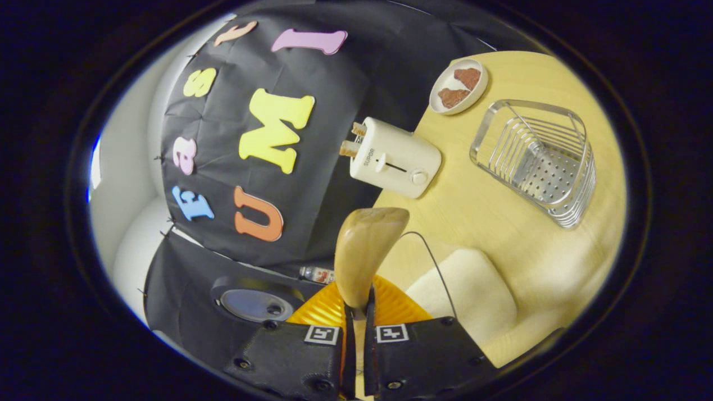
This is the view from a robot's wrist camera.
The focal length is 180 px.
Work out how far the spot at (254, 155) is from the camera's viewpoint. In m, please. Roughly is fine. Approximately 0.66 metres.
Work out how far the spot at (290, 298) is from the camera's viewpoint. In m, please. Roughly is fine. Approximately 0.32 metres.
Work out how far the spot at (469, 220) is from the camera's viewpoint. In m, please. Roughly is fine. Approximately 0.24 metres.
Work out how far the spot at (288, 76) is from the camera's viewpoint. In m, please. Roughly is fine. Approximately 0.49 metres.
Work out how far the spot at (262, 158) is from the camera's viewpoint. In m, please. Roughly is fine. Approximately 0.67 metres.
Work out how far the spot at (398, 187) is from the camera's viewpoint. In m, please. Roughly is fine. Approximately 0.36 metres.
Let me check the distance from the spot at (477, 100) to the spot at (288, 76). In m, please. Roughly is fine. ~0.63 metres
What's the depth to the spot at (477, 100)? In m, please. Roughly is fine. It's about 0.25 metres away.
